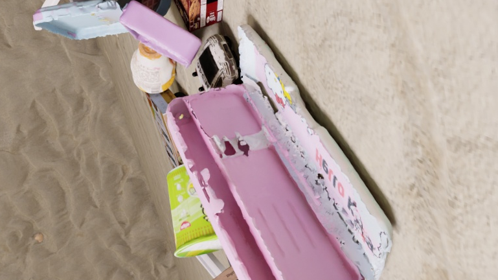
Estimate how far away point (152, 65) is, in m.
0.80
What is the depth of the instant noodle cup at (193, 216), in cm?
79.5
